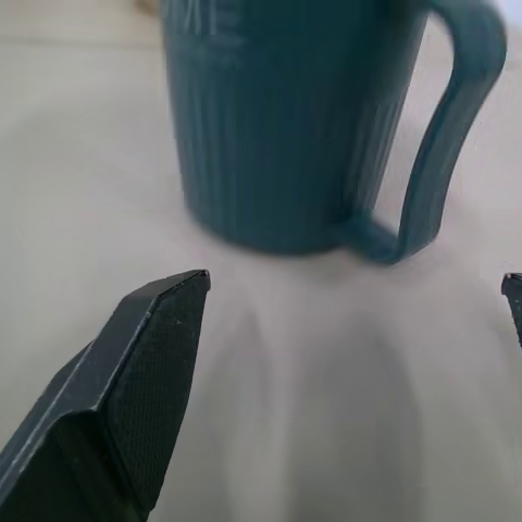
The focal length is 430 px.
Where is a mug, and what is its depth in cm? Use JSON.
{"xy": [303, 136], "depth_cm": 12.3}
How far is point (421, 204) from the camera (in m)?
0.128
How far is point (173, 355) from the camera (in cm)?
7.8
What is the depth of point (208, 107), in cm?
12.2
